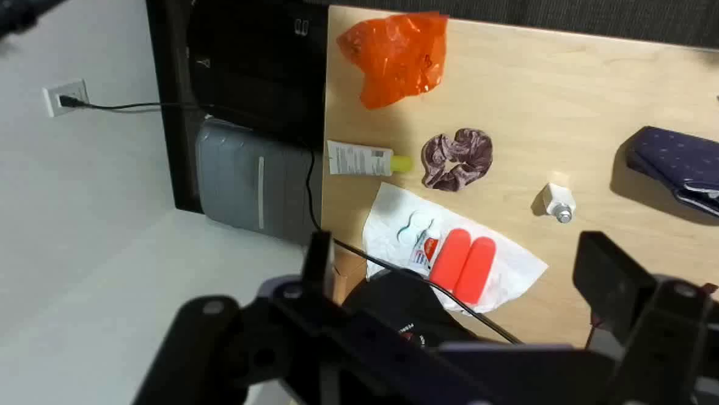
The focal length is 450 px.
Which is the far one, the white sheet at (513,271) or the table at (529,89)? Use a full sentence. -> Of the two, the white sheet at (513,271) and the table at (529,89), the farther is the white sheet.
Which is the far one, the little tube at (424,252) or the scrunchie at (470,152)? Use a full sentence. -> Of the two, the little tube at (424,252) and the scrunchie at (470,152), the farther is the little tube.
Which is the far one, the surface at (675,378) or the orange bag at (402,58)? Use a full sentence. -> Of the two, the surface at (675,378) and the orange bag at (402,58), the farther is the orange bag at (402,58).
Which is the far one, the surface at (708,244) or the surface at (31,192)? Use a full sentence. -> Of the two, the surface at (708,244) and the surface at (31,192), the farther is the surface at (31,192).
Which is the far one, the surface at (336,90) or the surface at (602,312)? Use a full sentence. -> Of the two, the surface at (336,90) and the surface at (602,312), the farther is the surface at (336,90).
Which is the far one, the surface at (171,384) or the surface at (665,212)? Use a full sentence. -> Of the two, the surface at (171,384) and the surface at (665,212), the farther is the surface at (665,212).
